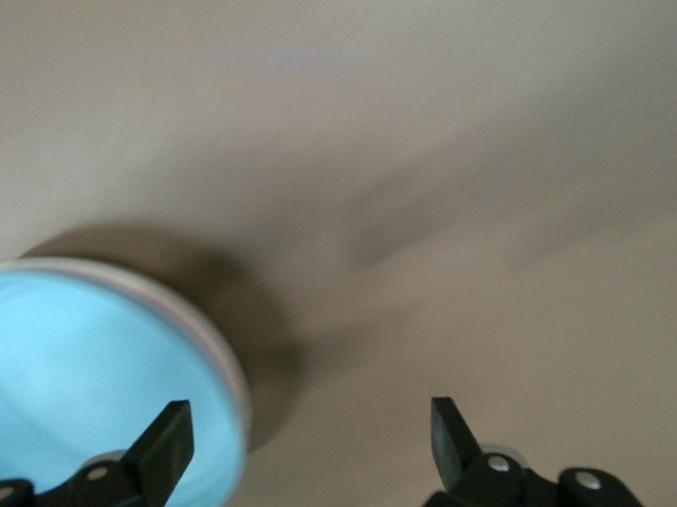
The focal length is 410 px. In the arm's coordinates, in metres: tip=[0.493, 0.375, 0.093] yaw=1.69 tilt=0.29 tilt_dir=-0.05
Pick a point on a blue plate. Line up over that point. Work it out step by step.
Blue plate: at (95, 370)
Spot straight below the gripper: (328, 295)
Gap right in the picture ≈ -0.141 m
Gap up in the picture ≈ -0.040 m
Picture right, in the arm's axes = (cos(yaw), sin(yaw)) = (cos(1.69), sin(1.69)) = (-0.119, 0.993)
Picture up, in the arm's axes = (-sin(yaw), cos(yaw)) = (-0.993, -0.119)
Move = gap right × picture right + gap up × picture up = -0.141 × (-0.119, 0.993) + (-0.040) × (-0.993, -0.119) = (0.056, -0.135) m
Target = tip + move = (0.493, 0.375) + (0.056, -0.135) = (0.549, 0.240) m
Length of the move = √(0.056² + (-0.135)²) = 0.146 m
Already lined up (within 0.02 m)? 0.146 ≥ 0.02, so no
